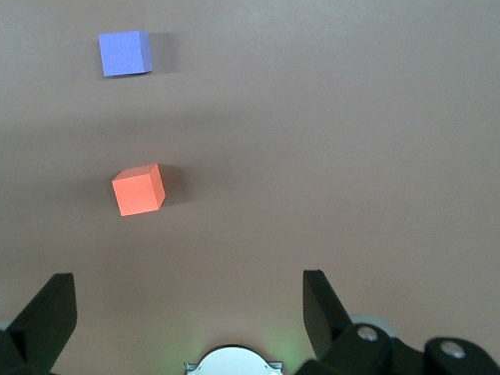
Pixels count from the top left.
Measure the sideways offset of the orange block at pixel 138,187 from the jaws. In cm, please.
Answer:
10.4 cm left
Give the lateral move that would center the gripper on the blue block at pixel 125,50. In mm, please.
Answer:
114 mm left
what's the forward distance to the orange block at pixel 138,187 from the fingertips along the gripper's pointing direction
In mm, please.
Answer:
~432 mm
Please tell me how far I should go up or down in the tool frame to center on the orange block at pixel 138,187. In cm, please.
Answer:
6.9 cm down
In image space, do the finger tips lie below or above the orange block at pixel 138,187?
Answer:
below
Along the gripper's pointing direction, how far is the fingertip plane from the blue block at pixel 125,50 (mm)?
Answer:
~410 mm
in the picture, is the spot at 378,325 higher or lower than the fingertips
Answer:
lower
